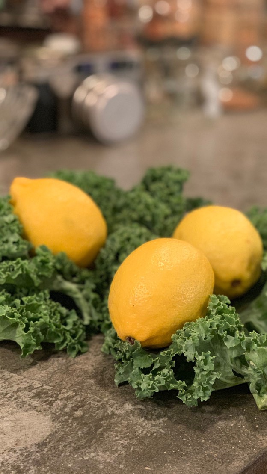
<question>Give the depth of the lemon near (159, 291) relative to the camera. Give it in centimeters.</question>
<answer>57.3 cm</answer>
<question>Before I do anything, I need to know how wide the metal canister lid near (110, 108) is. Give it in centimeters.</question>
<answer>8.5 cm</answer>
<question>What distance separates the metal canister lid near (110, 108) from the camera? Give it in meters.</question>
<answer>1.010 m</answer>
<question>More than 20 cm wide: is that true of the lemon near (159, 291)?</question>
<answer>no</answer>
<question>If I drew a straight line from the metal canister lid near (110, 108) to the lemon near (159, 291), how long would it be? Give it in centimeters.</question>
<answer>47.8 cm</answer>
